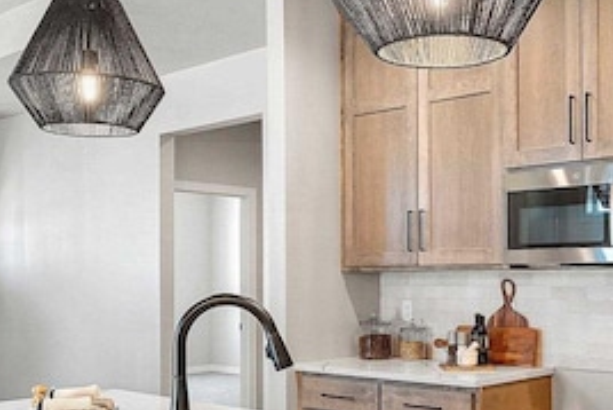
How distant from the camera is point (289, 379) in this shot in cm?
402

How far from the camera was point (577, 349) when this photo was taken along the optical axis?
358 centimetres

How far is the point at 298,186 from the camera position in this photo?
4097 mm

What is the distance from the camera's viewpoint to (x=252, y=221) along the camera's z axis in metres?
7.67

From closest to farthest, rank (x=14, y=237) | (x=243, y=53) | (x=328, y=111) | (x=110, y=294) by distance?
(x=328, y=111) < (x=243, y=53) < (x=110, y=294) < (x=14, y=237)

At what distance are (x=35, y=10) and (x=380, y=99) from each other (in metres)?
2.50

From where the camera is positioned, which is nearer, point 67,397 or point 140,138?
point 67,397

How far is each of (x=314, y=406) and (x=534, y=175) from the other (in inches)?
56.9

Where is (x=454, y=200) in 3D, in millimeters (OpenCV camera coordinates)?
(653, -21, 3755)

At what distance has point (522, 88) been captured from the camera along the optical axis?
11.5ft

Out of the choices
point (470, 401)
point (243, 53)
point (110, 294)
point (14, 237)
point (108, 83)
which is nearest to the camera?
point (108, 83)

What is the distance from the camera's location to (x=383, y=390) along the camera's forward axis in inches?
141

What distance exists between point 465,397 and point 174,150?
3.93 meters

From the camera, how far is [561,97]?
11.0 ft

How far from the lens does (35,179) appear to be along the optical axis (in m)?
7.68

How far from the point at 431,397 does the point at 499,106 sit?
125cm

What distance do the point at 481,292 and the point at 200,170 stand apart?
355 centimetres

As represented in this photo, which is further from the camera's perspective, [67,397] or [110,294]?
[110,294]

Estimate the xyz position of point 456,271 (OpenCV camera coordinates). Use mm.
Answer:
(725, 320, 4084)

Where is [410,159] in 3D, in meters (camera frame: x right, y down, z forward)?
(0.48, -0.21, 3.94)

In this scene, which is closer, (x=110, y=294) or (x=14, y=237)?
(x=110, y=294)

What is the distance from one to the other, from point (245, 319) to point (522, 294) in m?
2.97

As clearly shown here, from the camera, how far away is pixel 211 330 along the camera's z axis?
11894 millimetres
